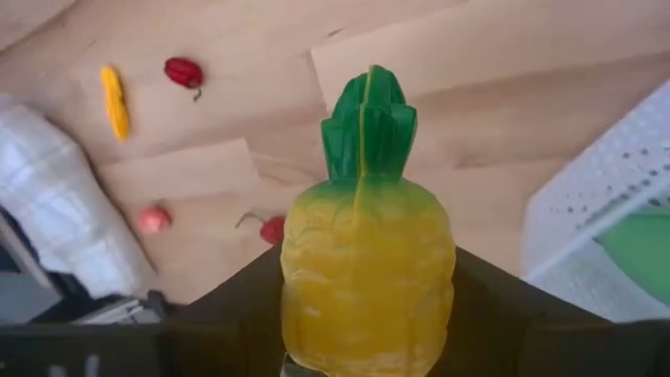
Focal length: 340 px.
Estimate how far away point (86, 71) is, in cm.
31.3
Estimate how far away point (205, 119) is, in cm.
28.0
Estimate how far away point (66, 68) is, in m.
0.324
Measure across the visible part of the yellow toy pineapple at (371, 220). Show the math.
Physical size ≈ 3.9 cm
Edges: (287, 220), (448, 220)
Size in pixels = 448 - 287 = 161 px
